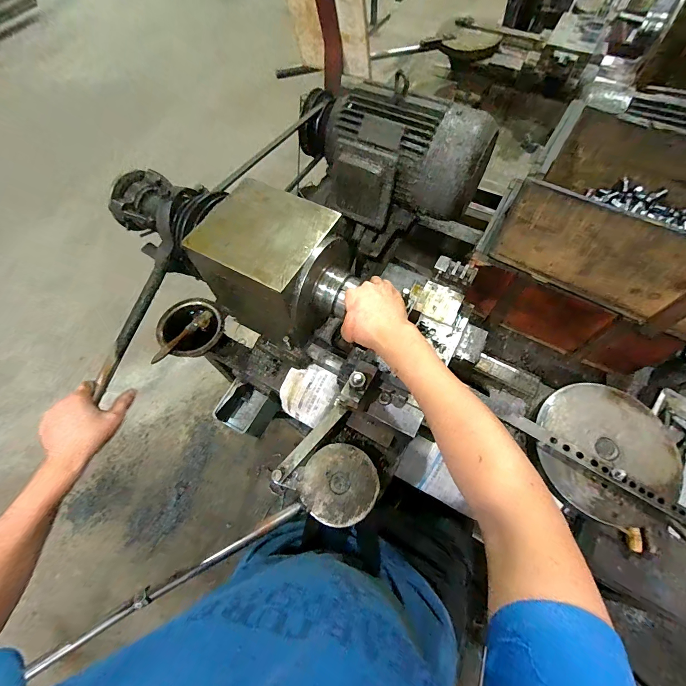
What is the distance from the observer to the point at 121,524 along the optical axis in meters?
1.233

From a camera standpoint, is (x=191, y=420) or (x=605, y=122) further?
(x=191, y=420)

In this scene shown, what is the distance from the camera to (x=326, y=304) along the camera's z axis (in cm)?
48.9

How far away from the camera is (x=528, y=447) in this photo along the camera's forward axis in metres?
0.502

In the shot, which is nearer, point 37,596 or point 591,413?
point 591,413

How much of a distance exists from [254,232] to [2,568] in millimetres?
466

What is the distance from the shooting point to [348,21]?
713 mm

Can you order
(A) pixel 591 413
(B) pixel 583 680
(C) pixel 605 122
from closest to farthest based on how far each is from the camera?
1. (B) pixel 583 680
2. (A) pixel 591 413
3. (C) pixel 605 122

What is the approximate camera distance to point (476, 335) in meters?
0.558

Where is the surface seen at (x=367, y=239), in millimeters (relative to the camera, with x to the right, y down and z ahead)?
(54, -228, 744)

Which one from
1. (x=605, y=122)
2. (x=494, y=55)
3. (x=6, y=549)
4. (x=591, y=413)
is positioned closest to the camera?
(x=6, y=549)

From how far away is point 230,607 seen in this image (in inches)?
11.26

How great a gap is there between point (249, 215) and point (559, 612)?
530mm

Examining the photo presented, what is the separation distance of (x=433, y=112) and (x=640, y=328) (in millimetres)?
494

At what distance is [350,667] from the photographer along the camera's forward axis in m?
0.234

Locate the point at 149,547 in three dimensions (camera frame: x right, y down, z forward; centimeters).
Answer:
(-68.1, 71.8, 118.5)

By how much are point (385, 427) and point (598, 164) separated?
0.585m

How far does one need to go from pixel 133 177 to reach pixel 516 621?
2.542 feet

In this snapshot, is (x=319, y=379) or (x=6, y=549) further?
(x=319, y=379)

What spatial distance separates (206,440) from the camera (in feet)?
4.465

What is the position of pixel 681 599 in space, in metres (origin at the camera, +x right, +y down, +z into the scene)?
(1.022, 0.774, 1.017)

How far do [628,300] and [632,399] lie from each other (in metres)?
0.149

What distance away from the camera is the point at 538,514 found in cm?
24.9
